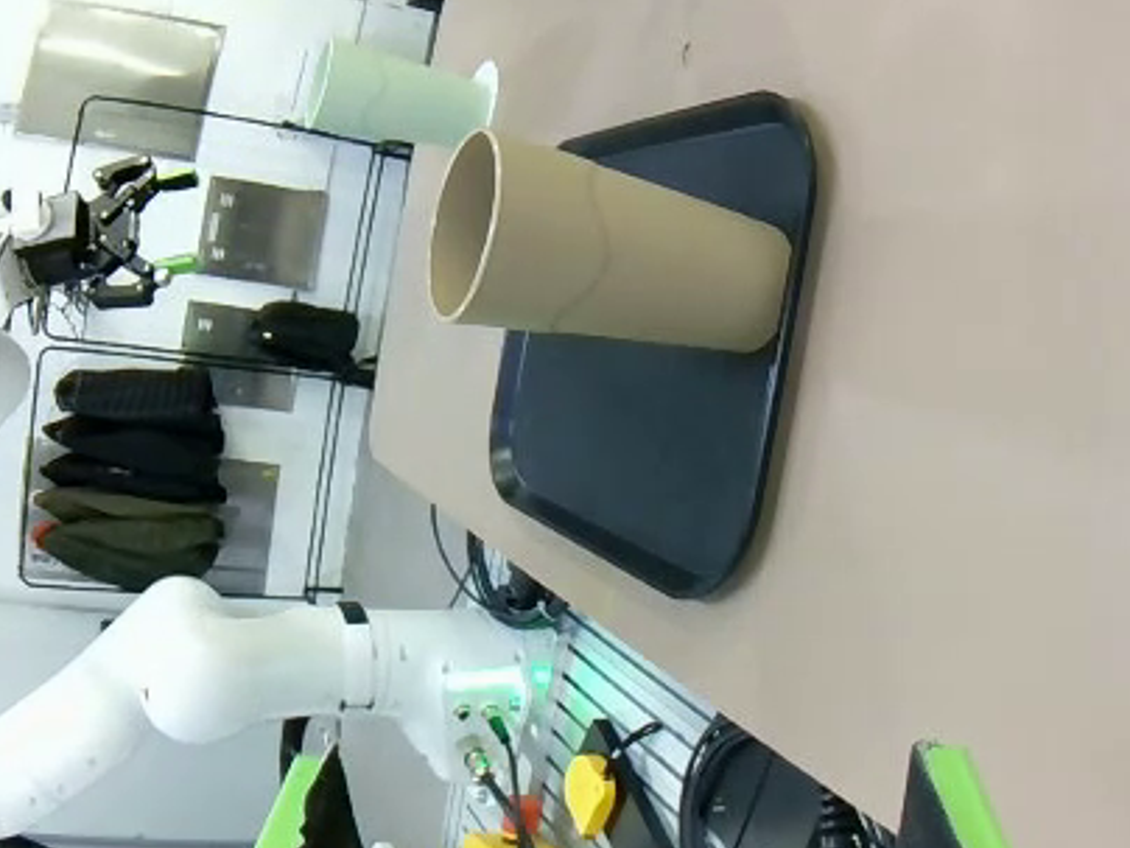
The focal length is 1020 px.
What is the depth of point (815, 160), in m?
0.465
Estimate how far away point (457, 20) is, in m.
1.019
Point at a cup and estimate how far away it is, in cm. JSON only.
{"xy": [552, 242], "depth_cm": 40.2}
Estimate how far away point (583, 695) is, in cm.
93.4
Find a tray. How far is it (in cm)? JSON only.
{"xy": [633, 446], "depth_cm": 59.7}
